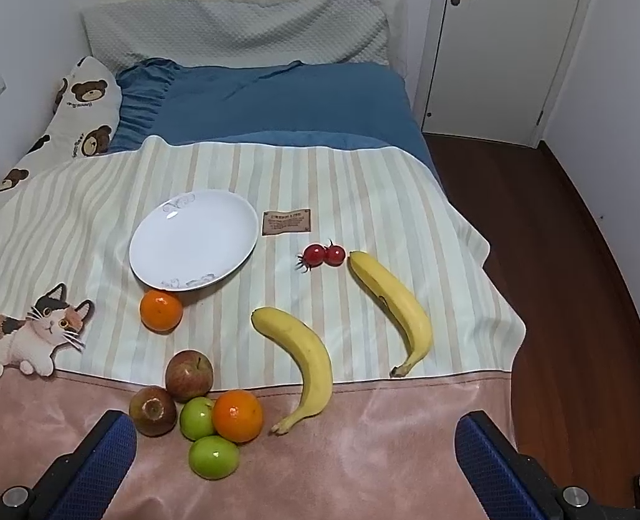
Locate an orange with one point. column 161, row 312
The spot at column 301, row 308 vs the spot at column 606, row 320: is the first one nearer the camera? Reply YES or NO. YES
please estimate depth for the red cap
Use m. Can't see any red cap
Distance of the spot at column 70, row 347 from the lens, in m? 0.44
distance camera the white plate
Use m. 0.58
